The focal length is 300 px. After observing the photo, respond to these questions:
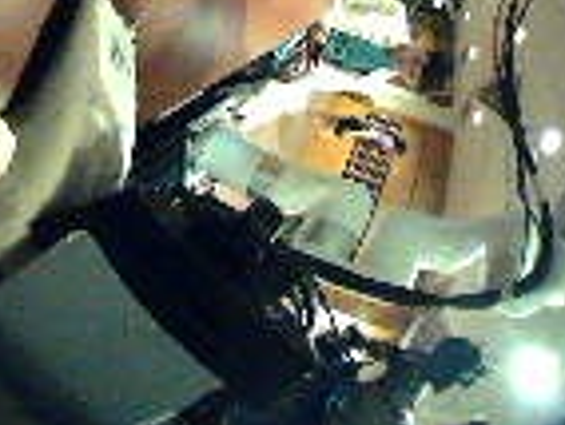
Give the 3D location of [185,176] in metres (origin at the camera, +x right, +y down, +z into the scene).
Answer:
(-0.180, -0.059, 0.589)

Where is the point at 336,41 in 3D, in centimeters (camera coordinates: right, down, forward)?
(25.9, -69.2, 118.8)

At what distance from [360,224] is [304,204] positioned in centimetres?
9.4

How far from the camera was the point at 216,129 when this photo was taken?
56.1 centimetres

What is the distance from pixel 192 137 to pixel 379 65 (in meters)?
1.04

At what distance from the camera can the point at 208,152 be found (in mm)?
553

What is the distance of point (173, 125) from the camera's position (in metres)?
0.48

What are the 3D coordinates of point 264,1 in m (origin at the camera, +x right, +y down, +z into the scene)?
(-0.019, -0.306, 0.385)

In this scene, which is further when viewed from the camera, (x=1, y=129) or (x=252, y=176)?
(x=252, y=176)

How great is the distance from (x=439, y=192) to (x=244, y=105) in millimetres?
5558

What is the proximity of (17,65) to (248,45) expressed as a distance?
348mm

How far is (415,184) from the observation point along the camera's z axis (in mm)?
5740

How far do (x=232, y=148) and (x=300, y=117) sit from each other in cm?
399.3

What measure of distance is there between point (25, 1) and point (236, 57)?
0.33 metres

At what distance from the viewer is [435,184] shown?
225.80 inches

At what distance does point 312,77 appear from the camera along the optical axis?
1.00 metres

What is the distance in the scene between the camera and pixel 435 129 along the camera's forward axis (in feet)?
20.12

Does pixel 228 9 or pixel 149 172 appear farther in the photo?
pixel 149 172

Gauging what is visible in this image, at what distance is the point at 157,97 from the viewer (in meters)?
0.30

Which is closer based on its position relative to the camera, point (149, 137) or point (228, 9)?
point (228, 9)

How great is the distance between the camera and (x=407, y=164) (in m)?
5.88

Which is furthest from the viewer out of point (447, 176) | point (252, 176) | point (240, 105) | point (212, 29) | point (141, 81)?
point (447, 176)

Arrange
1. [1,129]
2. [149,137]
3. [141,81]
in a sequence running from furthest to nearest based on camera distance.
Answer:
[149,137], [141,81], [1,129]
